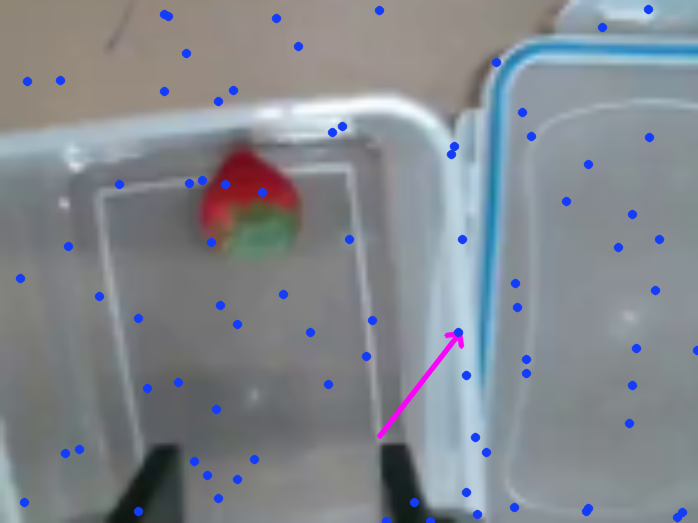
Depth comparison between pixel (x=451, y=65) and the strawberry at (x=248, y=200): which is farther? pixel (x=451, y=65)
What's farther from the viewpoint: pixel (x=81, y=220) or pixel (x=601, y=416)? pixel (x=601, y=416)
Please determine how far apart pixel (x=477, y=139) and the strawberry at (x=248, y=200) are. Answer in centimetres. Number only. 8.2
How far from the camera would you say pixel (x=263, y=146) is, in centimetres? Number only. 21.3
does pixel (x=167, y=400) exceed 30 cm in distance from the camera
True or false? False
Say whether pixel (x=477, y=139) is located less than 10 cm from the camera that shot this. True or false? False
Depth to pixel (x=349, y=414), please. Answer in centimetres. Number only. 23.9
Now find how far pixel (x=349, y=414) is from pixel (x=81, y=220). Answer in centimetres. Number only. 11.8
